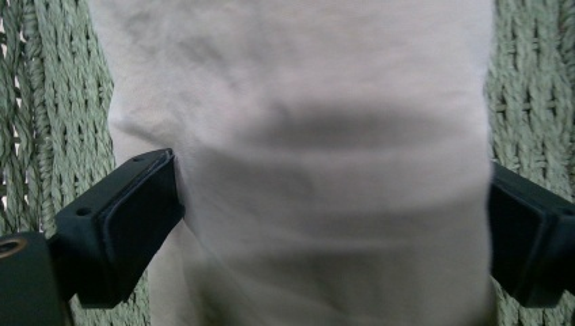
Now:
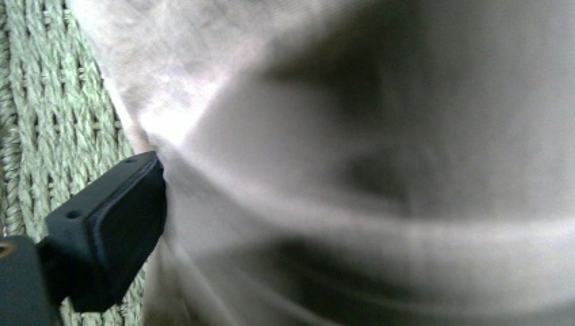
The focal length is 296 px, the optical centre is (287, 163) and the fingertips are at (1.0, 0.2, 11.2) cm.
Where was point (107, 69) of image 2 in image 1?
[116, 88]
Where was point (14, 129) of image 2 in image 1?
[48, 138]
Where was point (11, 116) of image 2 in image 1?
[45, 127]
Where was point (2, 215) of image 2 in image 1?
[38, 208]
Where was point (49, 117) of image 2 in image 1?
[75, 128]
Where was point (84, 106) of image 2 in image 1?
[103, 119]
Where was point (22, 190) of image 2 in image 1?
[54, 188]
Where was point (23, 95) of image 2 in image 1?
[55, 110]
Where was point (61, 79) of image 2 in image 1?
[85, 97]
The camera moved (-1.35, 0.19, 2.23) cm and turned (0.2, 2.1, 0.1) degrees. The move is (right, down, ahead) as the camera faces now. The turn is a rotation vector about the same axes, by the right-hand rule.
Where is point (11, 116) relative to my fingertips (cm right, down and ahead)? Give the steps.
Same point in image 1: (45, 127)
Lens distortion: small
With the camera's turn undone = (45, 127) rotated by (-0.2, -2.1, -0.1) degrees = (26, 127)
Parallax in x = 26 - 11 = 15 px
Pixels from centre = 26 - 287 = -261 px
Depth = (focal length × move right - pixels from centre × move ahead) / parallax = (296 × (-1.35) - (-261) × 2.23) / 15 = (-399.6 - (-582.03)) / 15 = 182.43 / 15 = 12.2 cm
Right of the camera = (x - centre x) × depth / focal length = (11 - 287) × 12.2 / 296 = -11.4 cm
Down from the camera = (y - centre y) × depth / focal length = (116 - 163) × 12.2 / 296 = -1.9 cm
From the fingertips = (right, down, depth) - fingertips = (-11.4, -1.9, 12.2) - (1.0, 0.2, 11.2) = (-12.4, -2.1, 1.0) cm
Would the fingertips close on that exact spot? no
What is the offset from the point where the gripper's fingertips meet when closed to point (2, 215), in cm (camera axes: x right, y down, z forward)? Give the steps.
Same point in image 1: (38, 208)
Lens distortion: small
With the camera's turn undone = (38, 208) rotated by (-0.2, -2.1, -0.1) degrees = (19, 211)
Parallax in x = 19 - 2 = 17 px
Pixels from centre = 19 - 287 = -268 px
Depth = (focal length × move right - pixels from centre × move ahead) / parallax = (296 × (-1.35) - (-268) × 2.23) / 17 = (-399.6 - (-597.64)) / 17 = 198.04 / 17 = 11.6 cm
Right of the camera = (x - centre x) × depth / focal length = (2 - 287) × 11.6 / 296 = -11.2 cm
Down from the camera = (y - centre y) × depth / focal length = (215 - 163) × 11.6 / 296 = 2.0 cm
From the fingertips = (right, down, depth) - fingertips = (-11.2, 2.0, 11.6) - (1.0, 0.2, 11.2) = (-12.2, 1.8, 0.4) cm
Would the fingertips close on that exact spot? no
